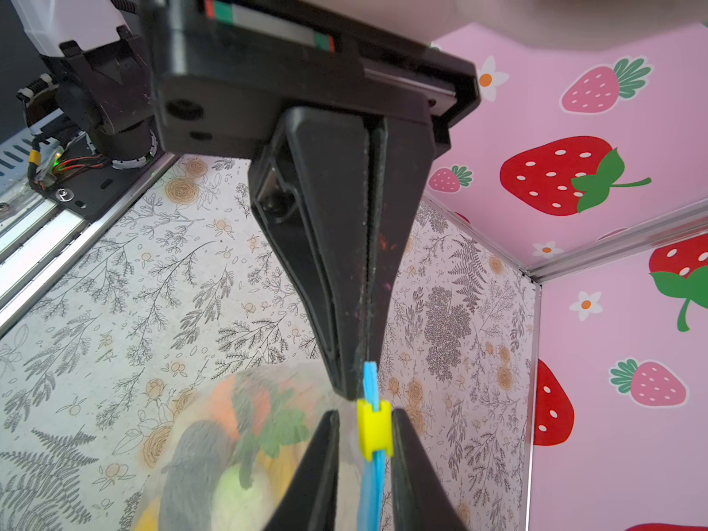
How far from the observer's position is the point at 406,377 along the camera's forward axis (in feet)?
1.538

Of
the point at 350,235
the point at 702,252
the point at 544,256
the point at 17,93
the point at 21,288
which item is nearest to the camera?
the point at 350,235

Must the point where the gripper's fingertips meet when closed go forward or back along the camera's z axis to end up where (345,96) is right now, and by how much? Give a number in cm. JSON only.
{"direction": "back", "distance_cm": 2.1}

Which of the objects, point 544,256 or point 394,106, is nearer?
point 394,106

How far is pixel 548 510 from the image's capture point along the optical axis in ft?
1.586

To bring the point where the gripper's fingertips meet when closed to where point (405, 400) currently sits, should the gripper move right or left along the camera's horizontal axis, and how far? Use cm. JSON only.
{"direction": "right", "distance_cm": 7.8}

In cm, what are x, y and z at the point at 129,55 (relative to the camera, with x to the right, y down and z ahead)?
(-21.6, -19.0, 29.1)

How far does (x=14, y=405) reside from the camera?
0.294 metres

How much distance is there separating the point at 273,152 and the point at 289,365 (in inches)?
14.22

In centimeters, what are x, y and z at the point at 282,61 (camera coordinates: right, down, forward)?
(-1.6, -4.3, 6.7)

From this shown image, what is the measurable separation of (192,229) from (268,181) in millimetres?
363

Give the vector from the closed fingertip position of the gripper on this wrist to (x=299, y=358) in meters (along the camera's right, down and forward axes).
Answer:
(-0.076, 0.070, 0.315)

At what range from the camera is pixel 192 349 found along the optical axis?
365mm

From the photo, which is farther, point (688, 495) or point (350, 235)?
point (688, 495)

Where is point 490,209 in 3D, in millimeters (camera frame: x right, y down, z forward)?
(304, -116, 646)

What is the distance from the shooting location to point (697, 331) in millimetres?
426

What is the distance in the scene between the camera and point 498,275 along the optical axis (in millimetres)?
633

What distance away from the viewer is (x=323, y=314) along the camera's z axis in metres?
0.104

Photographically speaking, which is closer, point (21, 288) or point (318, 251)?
point (318, 251)

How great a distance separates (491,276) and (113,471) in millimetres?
639

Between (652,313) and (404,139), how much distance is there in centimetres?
64.4

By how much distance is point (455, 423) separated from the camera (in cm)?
47.9

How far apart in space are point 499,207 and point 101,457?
71.5cm

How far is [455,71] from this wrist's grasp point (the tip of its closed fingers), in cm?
11.6

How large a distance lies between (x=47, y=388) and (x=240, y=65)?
0.398 m

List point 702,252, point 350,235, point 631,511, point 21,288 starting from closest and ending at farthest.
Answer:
point 350,235 < point 21,288 < point 631,511 < point 702,252

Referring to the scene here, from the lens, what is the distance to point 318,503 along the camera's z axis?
0.203ft
